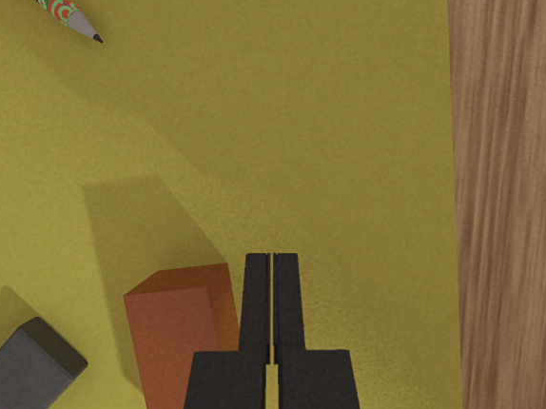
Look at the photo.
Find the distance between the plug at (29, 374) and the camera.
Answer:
about 7.2 in
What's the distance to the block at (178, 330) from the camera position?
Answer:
about 5.9 in
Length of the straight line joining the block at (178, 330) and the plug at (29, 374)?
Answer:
about 3.5 in
